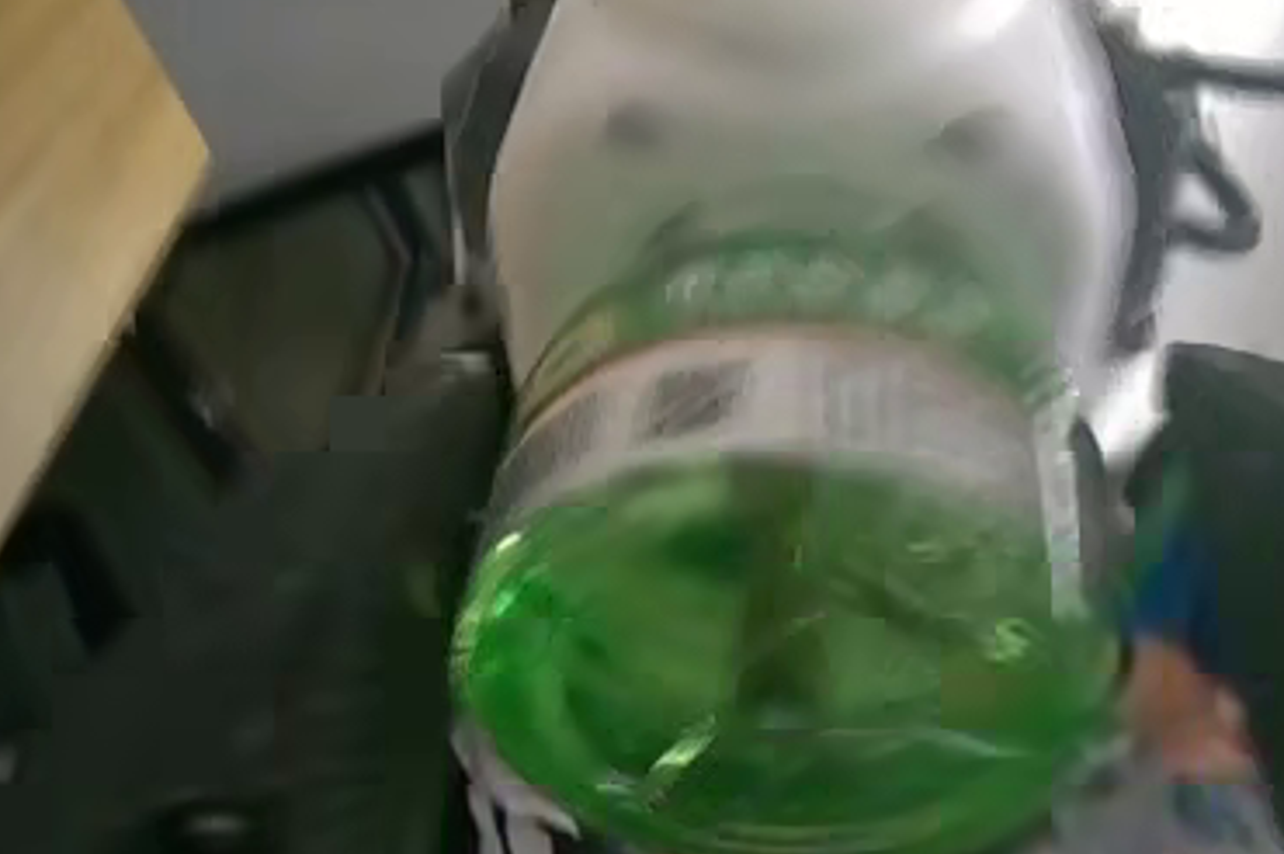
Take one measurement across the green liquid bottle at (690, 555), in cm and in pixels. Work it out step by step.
Actual size ≈ 3.5 cm
Edges: (480, 555), (1080, 555)
Size in pixels = 1080 - 480 = 600 px
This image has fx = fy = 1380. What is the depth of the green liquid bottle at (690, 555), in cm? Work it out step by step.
Depth = focal length * actual size / size in pixels = 1380 * 3.5 / 600 = 8.1 cm
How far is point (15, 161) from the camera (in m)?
0.438
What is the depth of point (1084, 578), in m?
0.080
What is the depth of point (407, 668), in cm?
7.3
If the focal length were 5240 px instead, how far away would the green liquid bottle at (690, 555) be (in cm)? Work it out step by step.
Depth = focal length * actual size / size in pixels = 5240 * 3.5 / 600 = 30.6 cm
